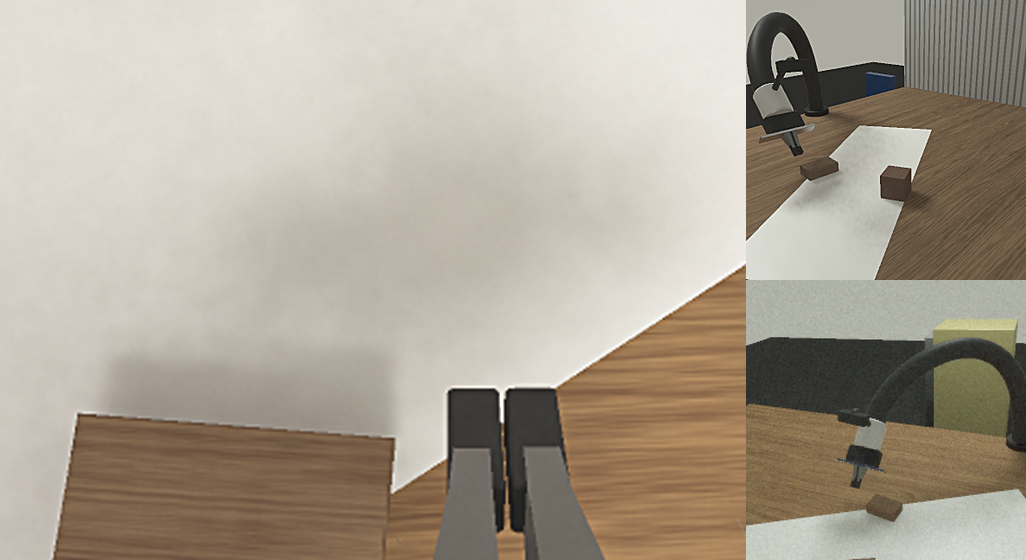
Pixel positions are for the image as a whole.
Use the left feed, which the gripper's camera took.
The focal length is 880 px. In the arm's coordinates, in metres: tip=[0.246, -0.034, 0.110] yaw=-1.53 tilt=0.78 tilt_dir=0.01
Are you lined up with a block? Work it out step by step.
Block: at (219, 522)
Going straight down, the gripper lands at: (474, 419)
Error right in the image ≈ -0.063 m
Error up in the image ≈ -0.024 m
Image right, in the arm's axes = (cos(yaw), sin(yaw)) = (cos(-1.53), sin(-1.53)) = (0.041, -0.999)
Image up, in the arm's axes = (-sin(yaw), cos(yaw)) = (0.999, 0.041)
Move = error right × image right + error up × image up = -0.063 × (0.041, -0.999) + (-0.024) × (0.999, 0.041) = (-0.027, 0.062) m
Target = tip + move = (0.246, -0.034) + (-0.027, 0.062) = (0.219, 0.028) m
Length of the move = √((-0.027)² + 0.062²) = 0.068 m
Lined up (within 0.02 m)? 0.068 ≥ 0.02, so no
